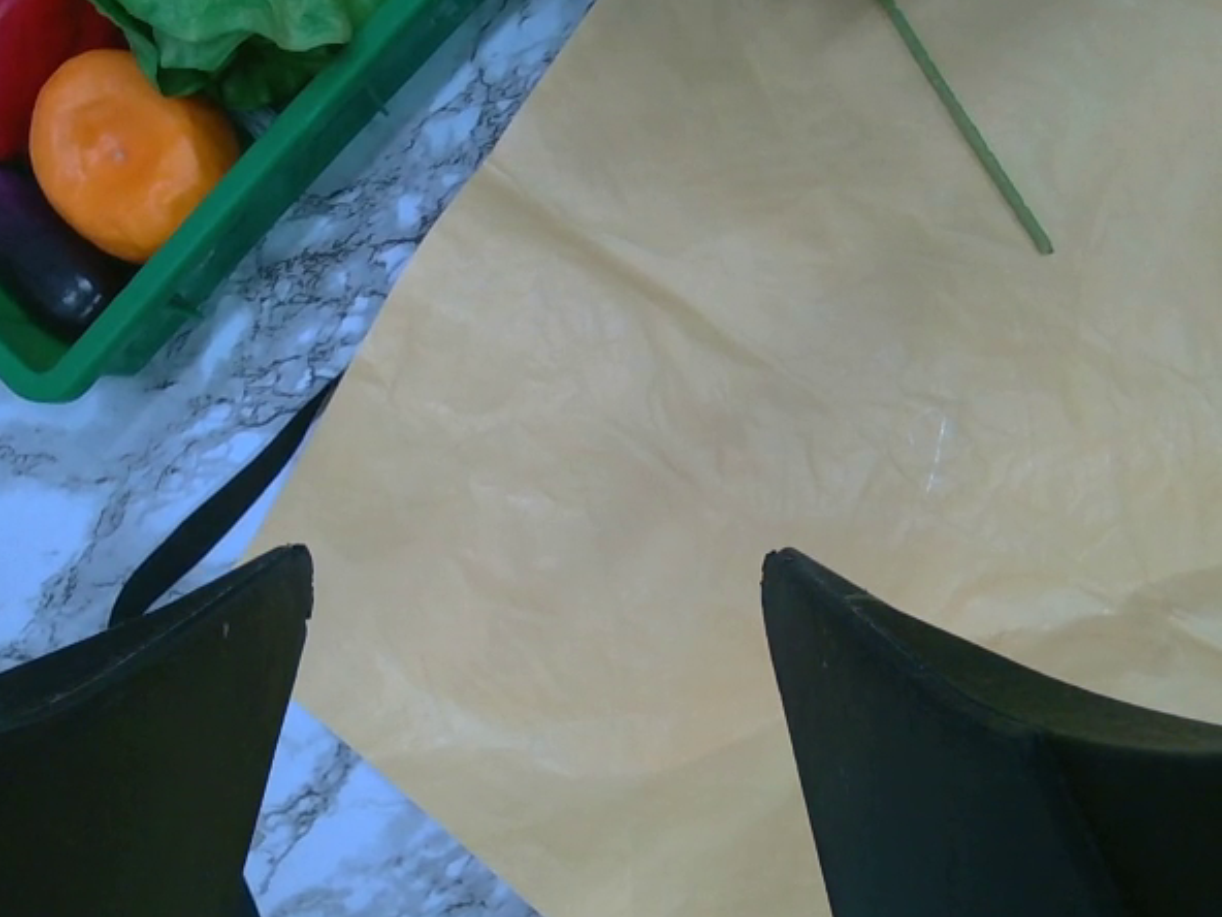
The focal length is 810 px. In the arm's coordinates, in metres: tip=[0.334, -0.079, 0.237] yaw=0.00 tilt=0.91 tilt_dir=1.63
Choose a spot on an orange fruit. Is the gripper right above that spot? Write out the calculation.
Orange fruit: pixel (129, 155)
Spot straight below the gripper: (586, 520)
Offset right in the image ≈ -0.178 m
Offset up in the image ≈ 0.146 m
Image right, in the arm's axes = (cos(yaw), sin(yaw)) = (cos(0.00), sin(0.00)) = (1.000, 0.000)
Image up, in the arm's axes = (-sin(yaw), cos(yaw)) = (0.000, 1.000)
Move = offset right × image right + offset up × image up = -0.178 × (1.000, 0.000) + 0.146 × (0.000, 1.000) = (-0.178, 0.146) m
New position = tip + move = (0.334, -0.079) + (-0.178, 0.146) = (0.156, 0.067) m
Distance to move = √((-0.178)² + 0.146²) = 0.230 m
Lined up (within 0.02 m)? 0.230 ≥ 0.02, so no
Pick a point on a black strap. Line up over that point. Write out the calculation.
Black strap: pixel (228, 504)
Spot straight below the gripper: (586, 520)
Offset right in the image ≈ -0.167 m
Offset up in the image ≈ 0.007 m
Image right, in the arm's axes = (cos(yaw), sin(yaw)) = (cos(0.00), sin(0.00)) = (1.000, 0.000)
Image up, in the arm's axes = (-sin(yaw), cos(yaw)) = (0.000, 1.000)
Move = offset right × image right + offset up × image up = -0.167 × (1.000, 0.000) + 0.007 × (0.000, 1.000) = (-0.167, 0.007) m
New position = tip + move = (0.334, -0.079) + (-0.167, 0.007) = (0.167, -0.072) m
Distance to move = √((-0.167)² + 0.007²) = 0.167 m
Lined up to begin with (within 0.02 m)? 0.167 ≥ 0.02, so no
